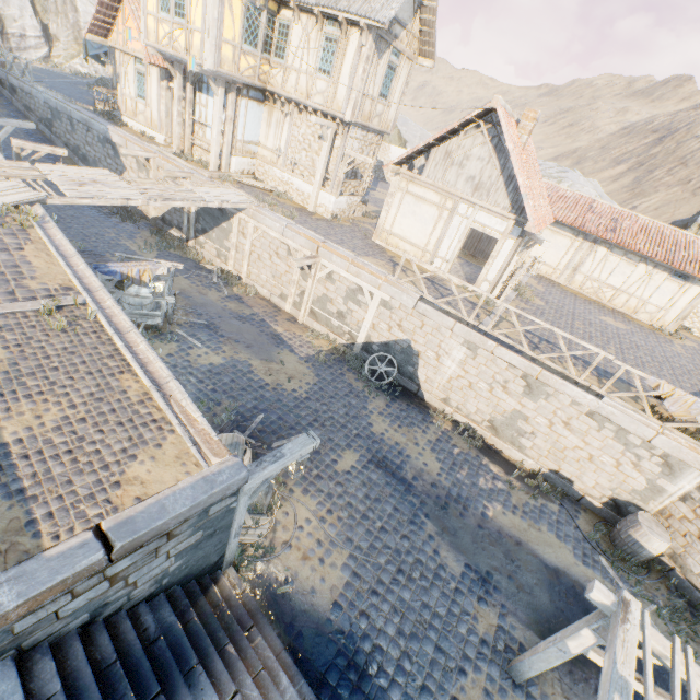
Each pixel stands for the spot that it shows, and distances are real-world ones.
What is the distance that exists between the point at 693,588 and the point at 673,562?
2.07ft

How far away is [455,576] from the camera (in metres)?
7.95

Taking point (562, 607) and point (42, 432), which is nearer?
point (42, 432)

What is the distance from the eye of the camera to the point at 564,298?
1809cm

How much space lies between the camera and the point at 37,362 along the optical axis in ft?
17.3

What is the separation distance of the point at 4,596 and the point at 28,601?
0.19 meters

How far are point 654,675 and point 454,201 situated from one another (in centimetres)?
1426

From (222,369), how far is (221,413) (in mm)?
2077

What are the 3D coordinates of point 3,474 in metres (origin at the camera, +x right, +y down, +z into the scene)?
(-3.89, 1.40, 3.94)

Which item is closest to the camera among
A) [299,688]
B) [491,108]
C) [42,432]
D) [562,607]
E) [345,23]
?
[42,432]

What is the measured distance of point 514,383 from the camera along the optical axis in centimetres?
1102

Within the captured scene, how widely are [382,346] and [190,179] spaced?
1129 centimetres

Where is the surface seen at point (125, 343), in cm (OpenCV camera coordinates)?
(-384, -10, 598)

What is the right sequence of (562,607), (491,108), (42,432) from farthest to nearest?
(491,108), (562,607), (42,432)

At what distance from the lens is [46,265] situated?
718 cm

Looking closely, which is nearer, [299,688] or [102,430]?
[102,430]

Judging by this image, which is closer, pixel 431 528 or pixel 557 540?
pixel 431 528

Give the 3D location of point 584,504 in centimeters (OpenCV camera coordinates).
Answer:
(739, 487, 1102)

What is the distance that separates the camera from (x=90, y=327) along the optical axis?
6.17 metres

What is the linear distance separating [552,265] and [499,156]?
1070cm

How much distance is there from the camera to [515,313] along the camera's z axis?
1373cm

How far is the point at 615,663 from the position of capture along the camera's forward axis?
14.6ft

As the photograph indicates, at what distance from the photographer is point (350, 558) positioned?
298 inches
